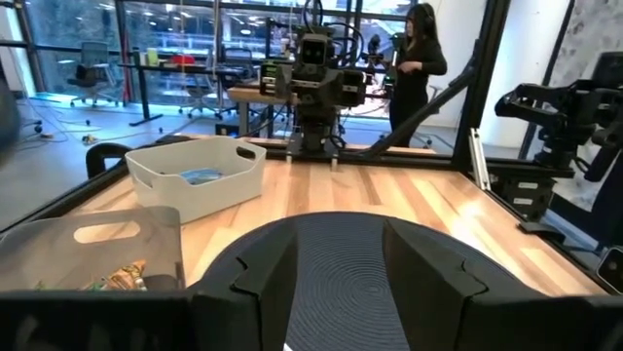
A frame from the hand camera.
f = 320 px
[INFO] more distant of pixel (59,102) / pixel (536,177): pixel (59,102)
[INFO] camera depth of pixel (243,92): 182 centimeters
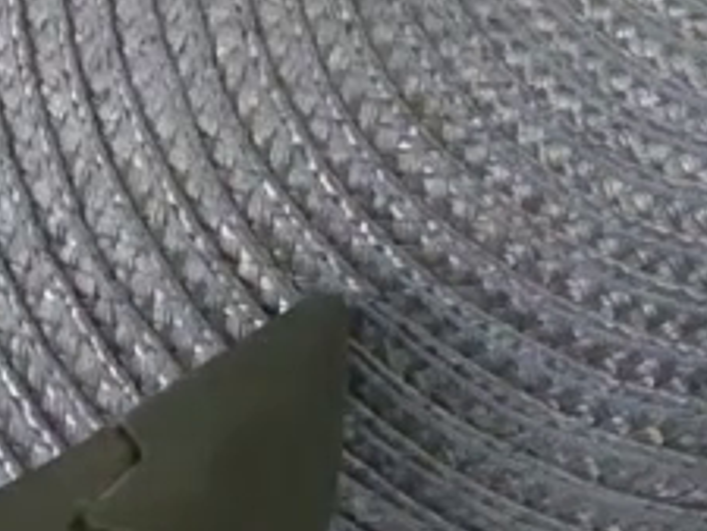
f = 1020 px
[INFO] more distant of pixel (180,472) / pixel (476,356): pixel (476,356)
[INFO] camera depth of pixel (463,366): 10 centimeters
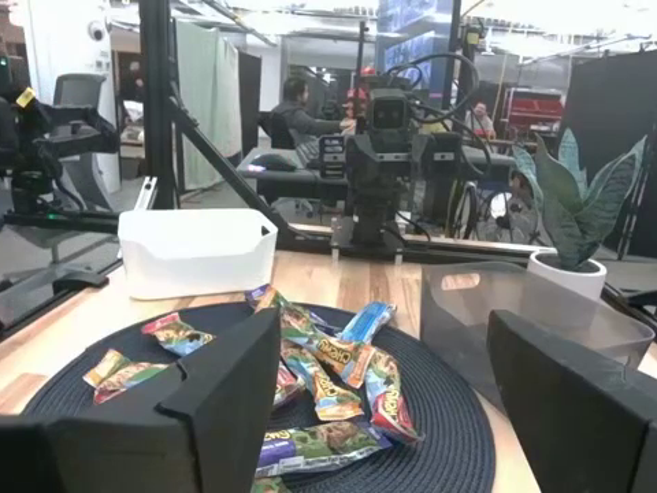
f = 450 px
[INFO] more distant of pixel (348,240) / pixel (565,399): pixel (348,240)
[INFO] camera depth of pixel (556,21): 374 centimeters
